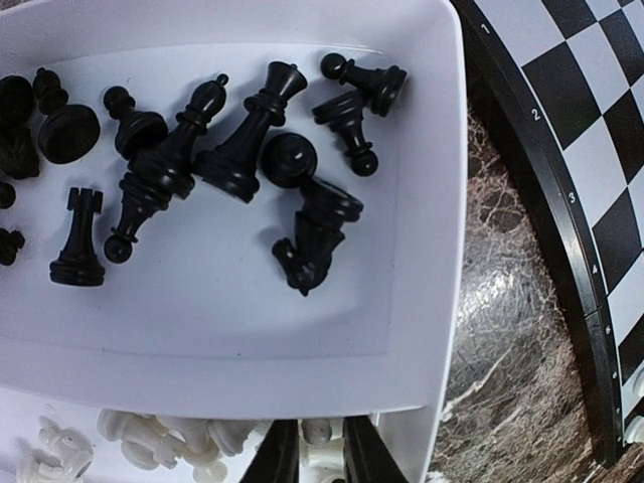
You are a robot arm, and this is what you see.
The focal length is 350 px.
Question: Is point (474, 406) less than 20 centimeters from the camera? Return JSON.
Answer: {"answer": true}

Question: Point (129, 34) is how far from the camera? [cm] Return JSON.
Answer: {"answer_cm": 7.9}

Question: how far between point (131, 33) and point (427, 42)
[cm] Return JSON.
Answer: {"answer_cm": 8.3}

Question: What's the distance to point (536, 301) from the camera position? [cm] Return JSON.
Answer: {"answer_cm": 11.7}

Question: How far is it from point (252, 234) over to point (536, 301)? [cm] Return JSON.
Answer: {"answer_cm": 11.1}

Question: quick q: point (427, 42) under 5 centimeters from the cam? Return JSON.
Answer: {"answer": false}

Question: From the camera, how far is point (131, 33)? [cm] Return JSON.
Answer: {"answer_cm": 7.9}

